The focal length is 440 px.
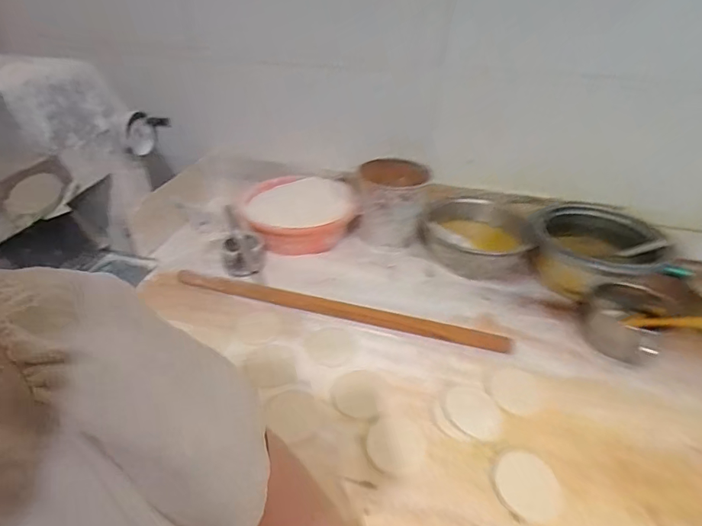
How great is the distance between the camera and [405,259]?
3.509 ft

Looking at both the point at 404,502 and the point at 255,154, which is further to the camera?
the point at 255,154

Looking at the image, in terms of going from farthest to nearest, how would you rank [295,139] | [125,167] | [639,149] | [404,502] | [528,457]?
[295,139]
[639,149]
[125,167]
[528,457]
[404,502]

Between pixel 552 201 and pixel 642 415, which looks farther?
pixel 552 201

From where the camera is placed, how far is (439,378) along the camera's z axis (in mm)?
748

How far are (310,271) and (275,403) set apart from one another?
1.195 ft

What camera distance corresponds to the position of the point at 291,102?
1268mm

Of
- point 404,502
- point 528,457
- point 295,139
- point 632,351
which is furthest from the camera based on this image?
point 295,139

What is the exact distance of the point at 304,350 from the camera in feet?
2.598

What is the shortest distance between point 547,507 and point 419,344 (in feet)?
1.002

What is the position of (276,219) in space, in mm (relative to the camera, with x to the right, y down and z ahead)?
(-208, -121, 1194)

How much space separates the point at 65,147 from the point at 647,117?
1195mm

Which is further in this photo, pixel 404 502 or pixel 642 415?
pixel 642 415

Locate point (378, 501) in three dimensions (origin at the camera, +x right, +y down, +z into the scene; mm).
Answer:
(34, 313, 578)

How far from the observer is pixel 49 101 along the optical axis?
2.534ft

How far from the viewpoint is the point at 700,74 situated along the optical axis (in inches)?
36.71

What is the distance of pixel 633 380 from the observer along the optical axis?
760 mm

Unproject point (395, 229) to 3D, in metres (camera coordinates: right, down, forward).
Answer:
(0.105, -0.082, 1.077)

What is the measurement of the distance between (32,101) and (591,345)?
42.13 inches

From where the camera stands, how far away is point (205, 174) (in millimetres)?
1463

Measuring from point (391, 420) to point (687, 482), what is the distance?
39.7cm

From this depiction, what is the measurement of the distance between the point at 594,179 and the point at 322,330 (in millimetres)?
764

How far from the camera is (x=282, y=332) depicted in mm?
834
